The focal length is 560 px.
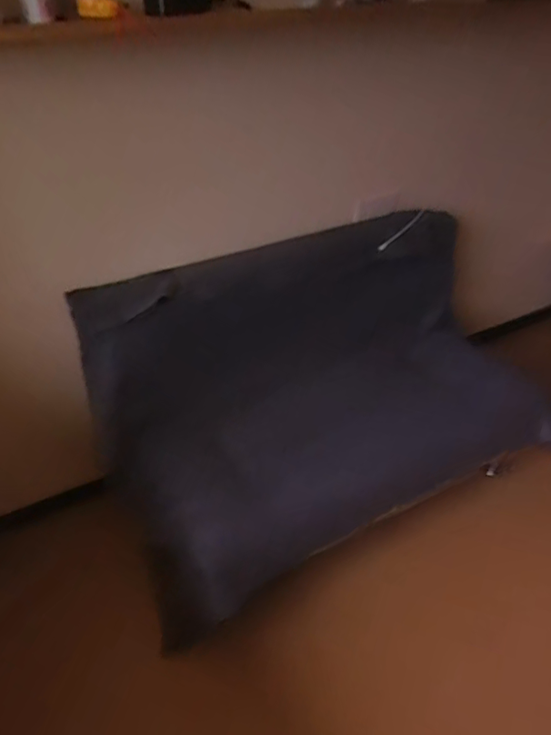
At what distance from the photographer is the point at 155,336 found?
155.5 centimetres

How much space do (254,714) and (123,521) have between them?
823mm

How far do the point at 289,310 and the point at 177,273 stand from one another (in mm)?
539

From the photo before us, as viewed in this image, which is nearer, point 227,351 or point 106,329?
point 106,329

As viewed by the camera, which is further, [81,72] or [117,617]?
[117,617]

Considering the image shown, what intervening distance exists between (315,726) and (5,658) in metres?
1.065

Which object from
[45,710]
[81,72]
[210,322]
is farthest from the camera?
[45,710]

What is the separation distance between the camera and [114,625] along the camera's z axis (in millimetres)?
1890

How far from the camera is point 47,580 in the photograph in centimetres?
180.7

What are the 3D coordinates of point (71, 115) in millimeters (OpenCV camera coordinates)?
(-502, -618, 1399)

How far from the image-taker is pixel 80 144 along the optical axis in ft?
5.013

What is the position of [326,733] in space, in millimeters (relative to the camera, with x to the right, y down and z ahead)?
(177, 1260, 1886)

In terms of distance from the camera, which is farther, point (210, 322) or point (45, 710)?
point (45, 710)

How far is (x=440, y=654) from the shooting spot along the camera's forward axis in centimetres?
184.3

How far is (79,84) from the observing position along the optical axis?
128.2 cm

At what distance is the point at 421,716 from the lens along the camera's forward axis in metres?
1.868

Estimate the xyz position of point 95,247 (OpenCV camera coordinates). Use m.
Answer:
(-0.661, -0.441, 2.077)

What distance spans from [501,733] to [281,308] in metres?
1.547

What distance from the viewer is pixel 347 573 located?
189.0 centimetres

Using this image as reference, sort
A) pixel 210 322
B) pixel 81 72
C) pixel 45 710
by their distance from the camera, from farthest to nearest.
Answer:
pixel 45 710 → pixel 210 322 → pixel 81 72

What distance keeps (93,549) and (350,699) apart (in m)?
1.023

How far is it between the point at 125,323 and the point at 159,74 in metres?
0.574

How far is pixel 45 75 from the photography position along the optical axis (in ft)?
4.131
